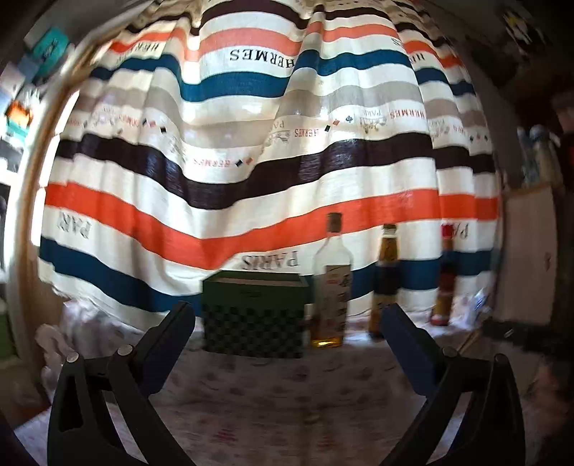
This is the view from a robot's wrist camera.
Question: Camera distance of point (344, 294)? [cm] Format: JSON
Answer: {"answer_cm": 38.6}

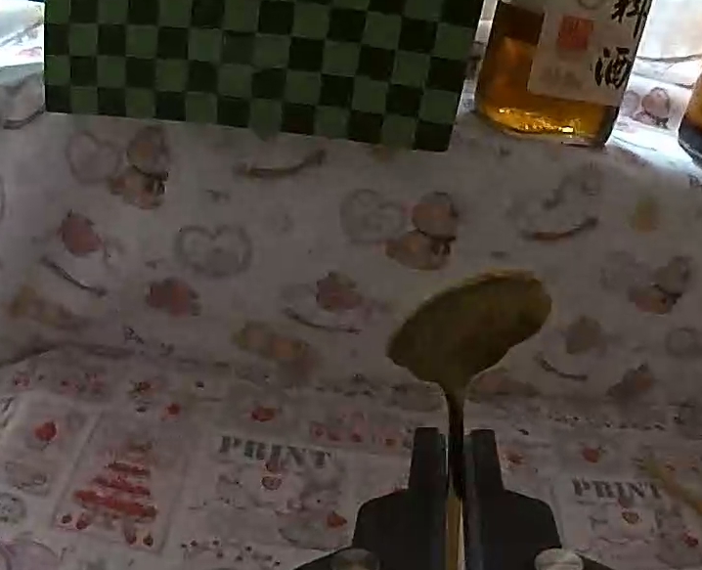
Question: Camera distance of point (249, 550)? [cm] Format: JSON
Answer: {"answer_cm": 23.1}

